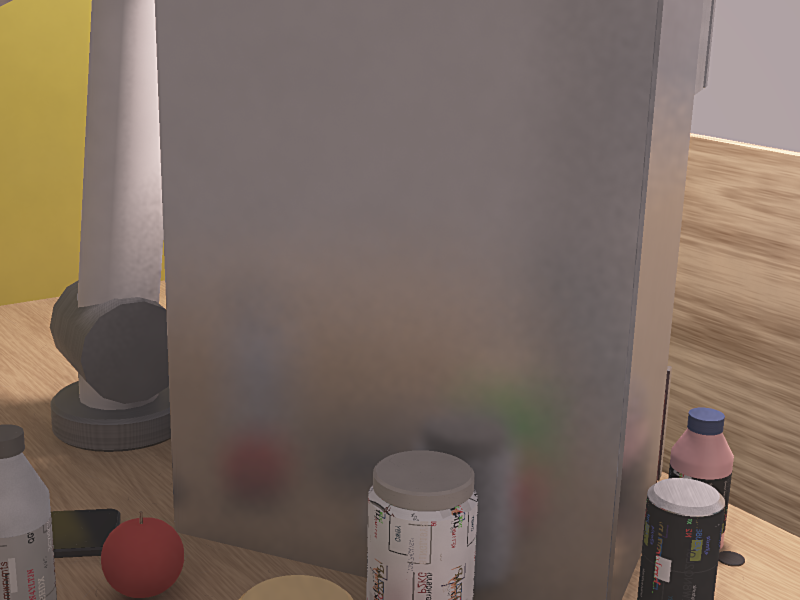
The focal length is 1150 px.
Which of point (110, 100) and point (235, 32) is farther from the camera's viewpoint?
point (110, 100)

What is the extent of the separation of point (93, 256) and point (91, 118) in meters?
0.135

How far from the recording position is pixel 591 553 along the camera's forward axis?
85.3cm

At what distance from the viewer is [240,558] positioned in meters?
0.962

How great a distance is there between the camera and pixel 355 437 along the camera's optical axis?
2.970 feet

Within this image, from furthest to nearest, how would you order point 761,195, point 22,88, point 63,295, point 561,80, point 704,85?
point 22,88 → point 761,195 → point 63,295 → point 704,85 → point 561,80

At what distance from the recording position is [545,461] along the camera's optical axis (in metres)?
0.847

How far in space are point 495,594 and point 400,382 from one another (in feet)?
0.601

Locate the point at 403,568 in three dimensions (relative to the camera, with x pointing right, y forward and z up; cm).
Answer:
(0.2, 81.5, -19.1)

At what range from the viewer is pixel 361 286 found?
2.846 feet

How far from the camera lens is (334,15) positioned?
818 millimetres

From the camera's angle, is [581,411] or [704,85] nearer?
[581,411]

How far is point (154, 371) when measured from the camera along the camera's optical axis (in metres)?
1.159

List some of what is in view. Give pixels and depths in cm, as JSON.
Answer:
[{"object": "coin", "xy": [731, 558], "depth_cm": 97.7}]

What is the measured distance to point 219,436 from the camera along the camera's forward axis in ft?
3.138

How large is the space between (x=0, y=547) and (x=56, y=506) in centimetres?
25.3

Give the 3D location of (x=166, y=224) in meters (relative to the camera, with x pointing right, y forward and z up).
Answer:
(-0.187, 0.921, 0.061)

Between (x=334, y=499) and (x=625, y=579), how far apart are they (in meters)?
0.242
